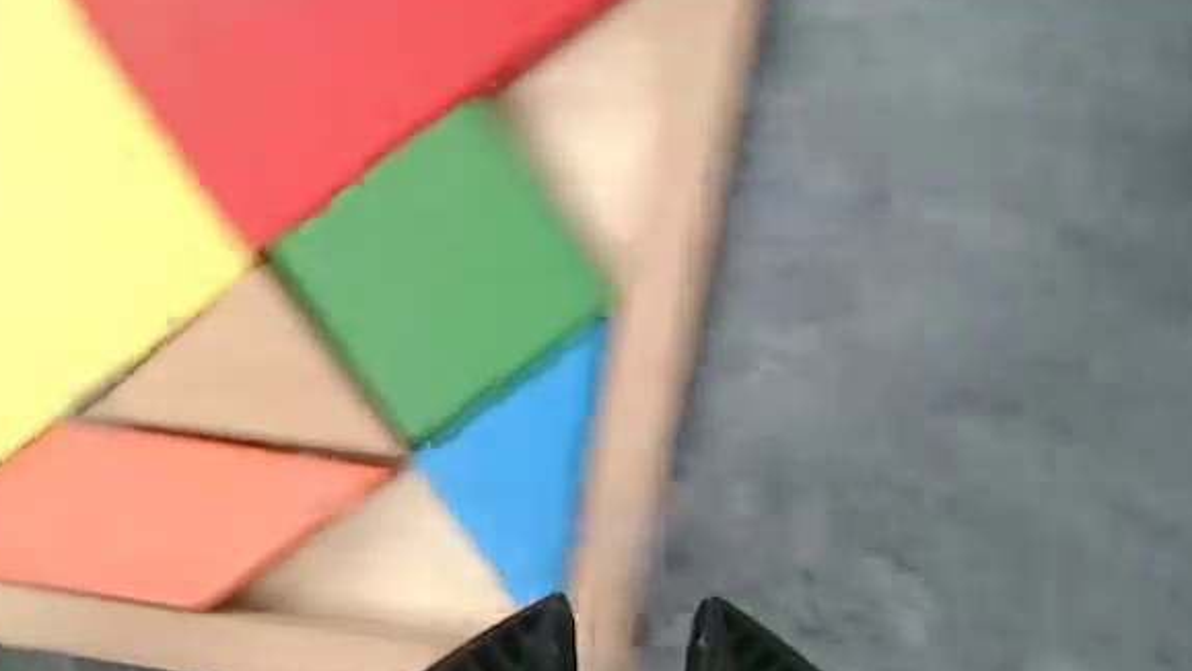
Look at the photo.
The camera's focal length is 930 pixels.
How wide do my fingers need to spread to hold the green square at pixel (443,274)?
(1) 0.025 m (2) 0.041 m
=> (2) 0.041 m
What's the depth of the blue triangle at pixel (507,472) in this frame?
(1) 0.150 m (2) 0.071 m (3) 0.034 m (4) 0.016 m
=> (1) 0.150 m
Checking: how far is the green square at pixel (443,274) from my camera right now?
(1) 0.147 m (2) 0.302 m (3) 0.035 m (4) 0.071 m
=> (1) 0.147 m
